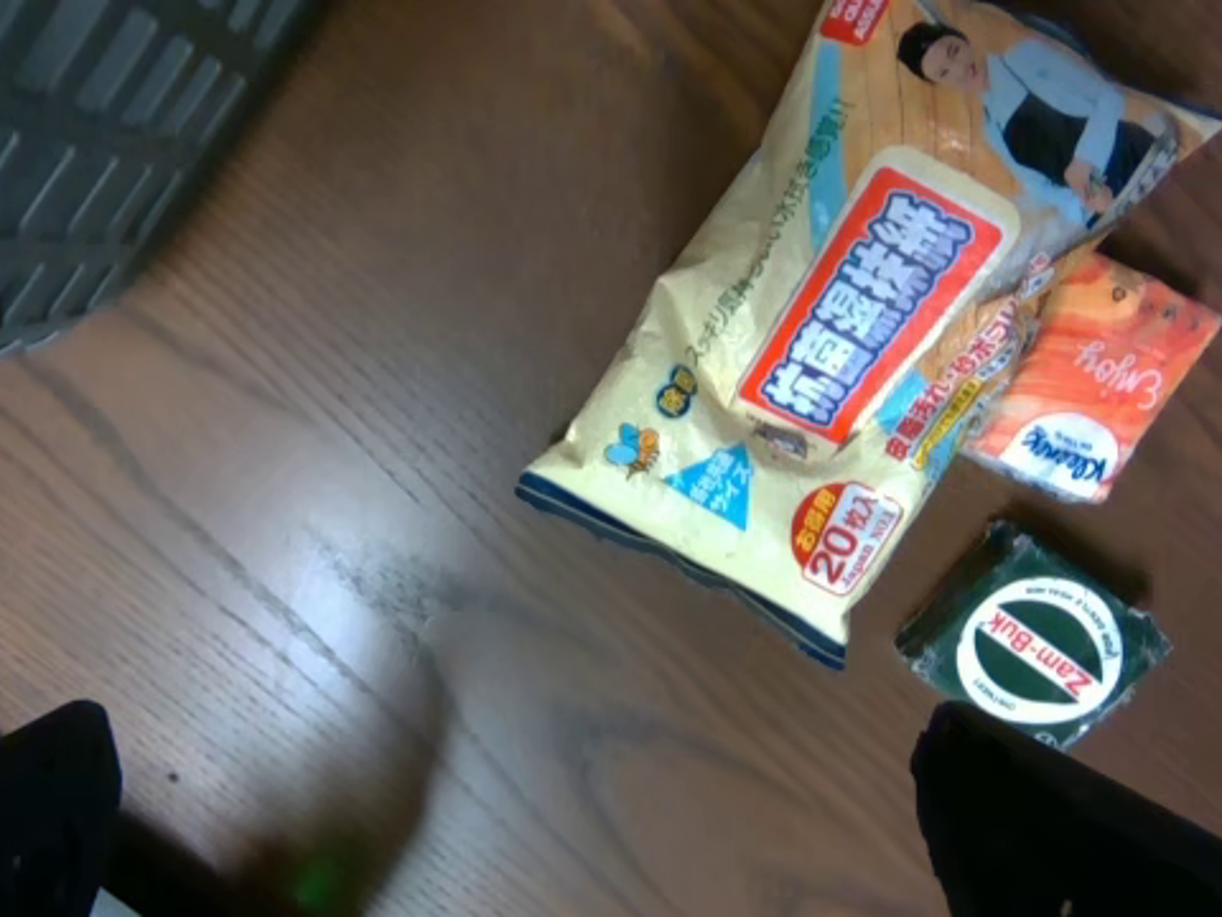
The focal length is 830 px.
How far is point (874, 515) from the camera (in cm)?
28.0
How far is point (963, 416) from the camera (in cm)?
27.0
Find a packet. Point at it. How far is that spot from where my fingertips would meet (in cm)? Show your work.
Where the fingertips would meet: pixel (498, 753), depth ≈ 9.5 cm
Packet: pixel (1126, 332), depth ≈ 26.4 cm
Ahead = object depth - fingertip depth = 26.4 - 9.5 = 16.9 cm
Right of the fingertips ≈ 20.1 cm
Down from the fingertips ≈ -7.5 cm
Distance = sqrt(ahead^2 + right^2 + down^2) = sqrt(16.9^2 + 20.1^2 + (-7.5)^2) = 27.3 cm
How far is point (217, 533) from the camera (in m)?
0.335
